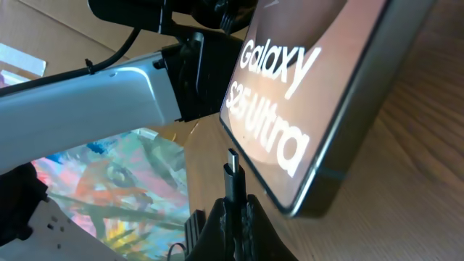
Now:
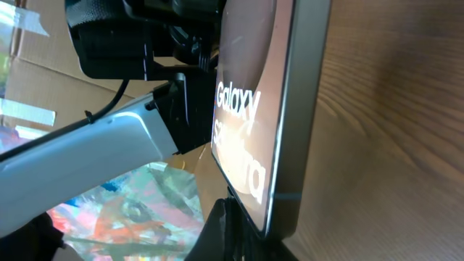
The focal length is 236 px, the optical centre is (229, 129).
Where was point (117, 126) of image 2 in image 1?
[120, 81]
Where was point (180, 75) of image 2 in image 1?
[197, 34]
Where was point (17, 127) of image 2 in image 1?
[2, 72]
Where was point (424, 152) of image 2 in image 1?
[426, 155]
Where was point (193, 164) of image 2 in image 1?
[184, 137]
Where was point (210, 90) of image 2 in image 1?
[228, 56]
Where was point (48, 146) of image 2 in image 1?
[42, 90]
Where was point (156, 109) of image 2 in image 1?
[165, 69]
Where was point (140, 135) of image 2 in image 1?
[143, 95]
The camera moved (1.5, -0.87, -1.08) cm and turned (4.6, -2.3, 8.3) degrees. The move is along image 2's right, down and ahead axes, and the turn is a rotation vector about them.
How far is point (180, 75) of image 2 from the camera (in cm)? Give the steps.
Match in image 1: (197, 34)
Lens distortion: small
Without the rotation = (197, 34) rotated by (-4.6, 2.3, -8.3) degrees = (196, 60)
Shift in x = 196 − 180 = 16 px
Pixels from centre = 196 − 229 = -33 px
Depth = (focal length × move right − pixels from centre × move ahead) ÷ shift = (236 × 1.5 − (-33) × (-1.08)) ÷ 16 = (354 − 35.64) ÷ 16 = 318.36 ÷ 16 = 19.9 cm
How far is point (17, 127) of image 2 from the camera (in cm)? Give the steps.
Match in image 1: (2, 72)
Lens distortion: small
Without the rotation = (2, 72) rotated by (-4.6, 2.3, -8.3) degrees = (18, 124)
Shift in y = 124 − 127 = -3 px, too small to triangulate
Depth ≈ 68.7 cm
